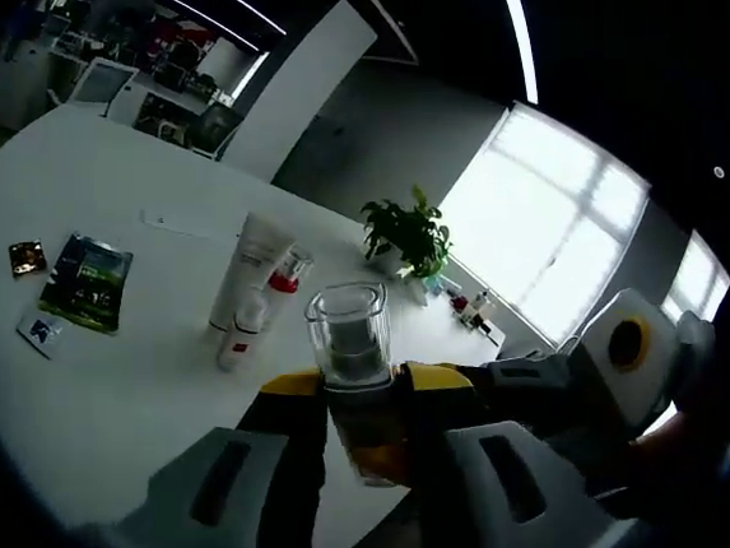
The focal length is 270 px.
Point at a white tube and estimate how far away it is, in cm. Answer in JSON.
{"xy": [264, 242], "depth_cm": 26.7}
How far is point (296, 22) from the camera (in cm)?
241.7
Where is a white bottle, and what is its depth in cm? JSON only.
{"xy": [245, 331], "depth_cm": 25.7}
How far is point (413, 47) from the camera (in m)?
2.607
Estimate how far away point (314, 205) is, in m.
1.356
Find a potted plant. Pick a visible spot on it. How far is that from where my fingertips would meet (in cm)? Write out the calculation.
Where the fingertips would meet: at (359, 345), depth: about 12.4 cm
Potted plant: at (403, 235), depth: about 102.7 cm
Forward = object depth - fingertip depth = 102.7 - 12.4 = 90.3 cm
Right of the fingertips: about 15.1 cm
Down from the fingertips: about -7.6 cm
Total distance = sqrt(forward^2 + right^2 + down^2) = sqrt(90.3^2 + 15.1^2 + (-7.6)^2) = 91.9 cm
